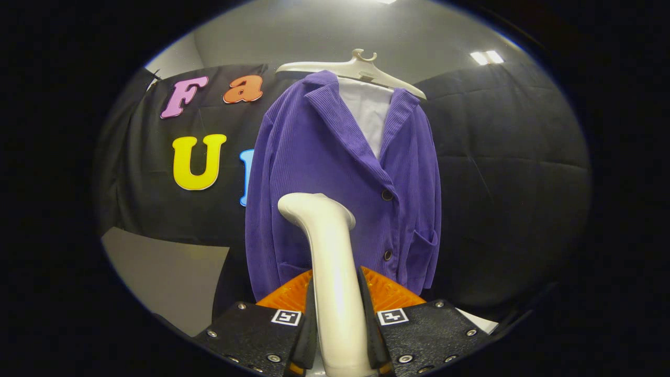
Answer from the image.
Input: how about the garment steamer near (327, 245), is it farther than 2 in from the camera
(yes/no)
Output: yes
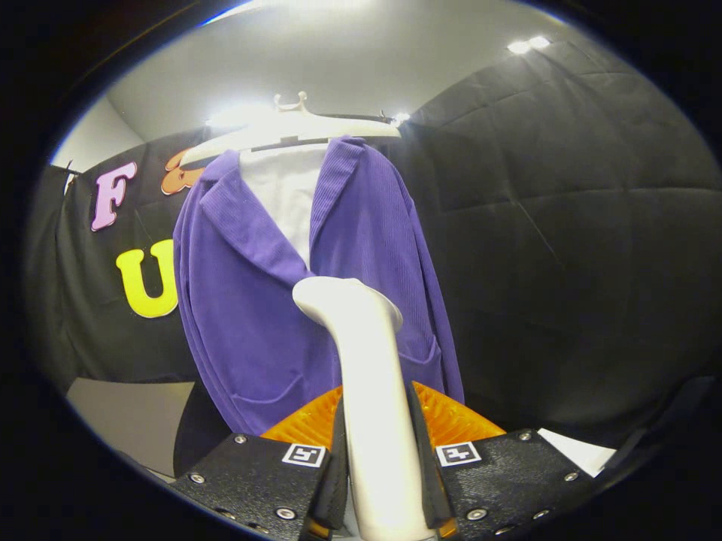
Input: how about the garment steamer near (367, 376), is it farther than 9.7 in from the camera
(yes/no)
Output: no
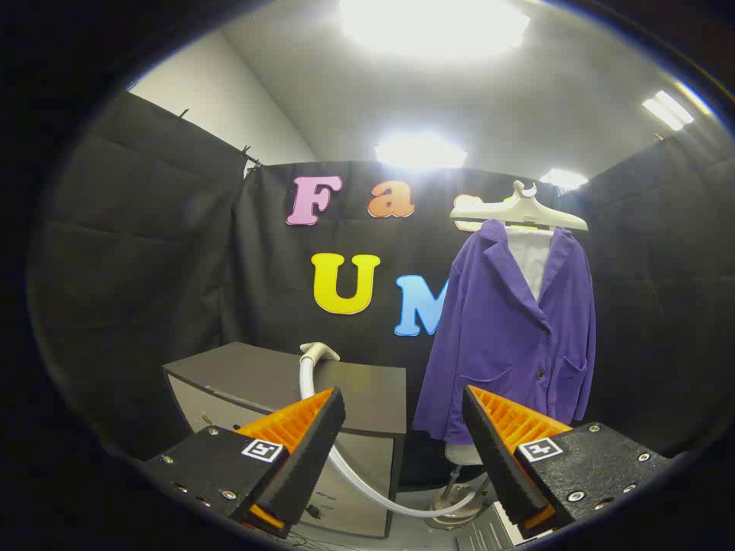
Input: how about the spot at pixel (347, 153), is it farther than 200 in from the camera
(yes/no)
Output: no
